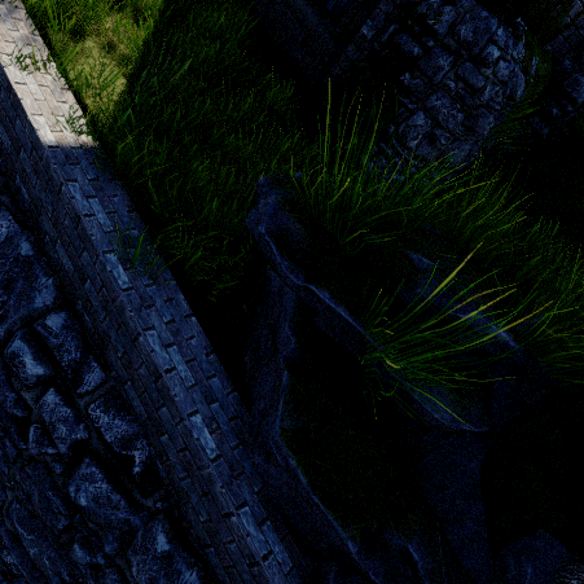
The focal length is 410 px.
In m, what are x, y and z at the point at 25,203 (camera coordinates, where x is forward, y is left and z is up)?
(4.28, 2.69, 0.90)

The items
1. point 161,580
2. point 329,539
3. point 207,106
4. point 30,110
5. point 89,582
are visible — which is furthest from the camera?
point 207,106

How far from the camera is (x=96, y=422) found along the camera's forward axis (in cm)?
374

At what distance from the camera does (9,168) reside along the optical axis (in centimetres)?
433

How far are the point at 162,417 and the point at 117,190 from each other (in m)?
2.07

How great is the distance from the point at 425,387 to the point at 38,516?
3.89 m

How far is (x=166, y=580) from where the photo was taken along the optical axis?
340 centimetres

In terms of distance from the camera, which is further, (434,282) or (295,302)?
(295,302)

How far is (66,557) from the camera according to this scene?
13.5 ft

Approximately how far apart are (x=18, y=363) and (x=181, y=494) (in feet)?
6.22

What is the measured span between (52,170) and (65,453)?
2471 mm

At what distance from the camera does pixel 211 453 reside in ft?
10.3

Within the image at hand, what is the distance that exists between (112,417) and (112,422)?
0.04 meters

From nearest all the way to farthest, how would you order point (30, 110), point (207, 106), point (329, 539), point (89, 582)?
point (329, 539) < point (30, 110) < point (89, 582) < point (207, 106)

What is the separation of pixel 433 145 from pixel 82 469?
17.9 feet

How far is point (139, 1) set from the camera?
5.38m

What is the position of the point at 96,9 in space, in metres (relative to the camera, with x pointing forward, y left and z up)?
(5.07, 2.39, 3.47)

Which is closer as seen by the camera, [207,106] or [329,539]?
[329,539]

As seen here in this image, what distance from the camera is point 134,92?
4.55 m

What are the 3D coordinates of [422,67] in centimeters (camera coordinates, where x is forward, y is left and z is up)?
(524, -171, 293)

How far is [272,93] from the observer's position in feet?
18.9

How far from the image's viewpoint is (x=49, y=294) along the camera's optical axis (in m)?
4.02

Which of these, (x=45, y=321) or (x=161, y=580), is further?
(x=45, y=321)
